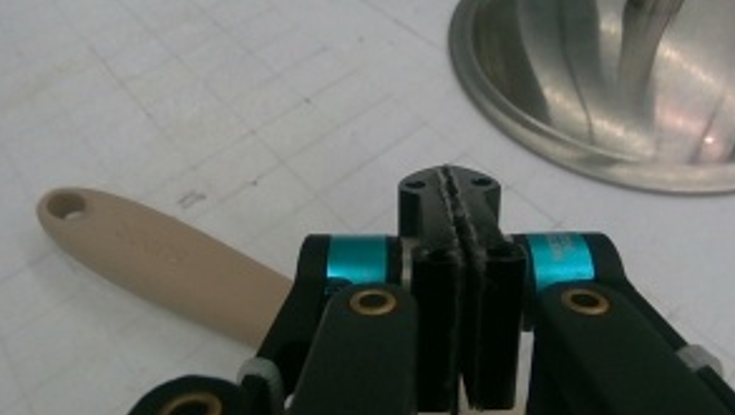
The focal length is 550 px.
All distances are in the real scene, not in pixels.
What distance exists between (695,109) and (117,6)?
24.3cm

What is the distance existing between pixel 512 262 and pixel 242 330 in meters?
0.091

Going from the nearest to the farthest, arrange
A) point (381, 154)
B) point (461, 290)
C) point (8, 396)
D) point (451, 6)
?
1. point (461, 290)
2. point (8, 396)
3. point (381, 154)
4. point (451, 6)

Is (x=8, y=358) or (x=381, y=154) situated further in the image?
(x=381, y=154)

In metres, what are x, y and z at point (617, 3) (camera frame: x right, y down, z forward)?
(0.102, -0.083, 0.217)

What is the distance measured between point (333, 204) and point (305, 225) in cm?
1.1

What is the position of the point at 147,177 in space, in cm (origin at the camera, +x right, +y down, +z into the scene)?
(-7.4, -1.0, 18.7)

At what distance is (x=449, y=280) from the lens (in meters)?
0.072

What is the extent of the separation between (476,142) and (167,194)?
0.105 meters

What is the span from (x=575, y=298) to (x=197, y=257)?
110mm

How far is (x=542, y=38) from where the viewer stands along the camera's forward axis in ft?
0.684

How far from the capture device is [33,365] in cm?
15.1

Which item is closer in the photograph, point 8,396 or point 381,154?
point 8,396

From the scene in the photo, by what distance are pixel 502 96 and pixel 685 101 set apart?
0.062 m

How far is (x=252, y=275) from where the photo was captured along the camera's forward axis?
148mm

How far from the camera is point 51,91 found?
8.56 inches

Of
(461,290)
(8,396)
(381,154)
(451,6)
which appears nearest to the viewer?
(461,290)

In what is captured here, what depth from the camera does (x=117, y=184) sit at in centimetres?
18.6

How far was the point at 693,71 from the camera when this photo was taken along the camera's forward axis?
190 millimetres

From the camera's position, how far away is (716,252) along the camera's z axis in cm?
15.4

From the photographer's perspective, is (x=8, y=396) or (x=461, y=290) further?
(x=8, y=396)

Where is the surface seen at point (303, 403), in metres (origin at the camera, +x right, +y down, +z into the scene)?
(-0.006, 0.018, 0.051)

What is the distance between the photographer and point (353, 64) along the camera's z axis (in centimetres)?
21.4
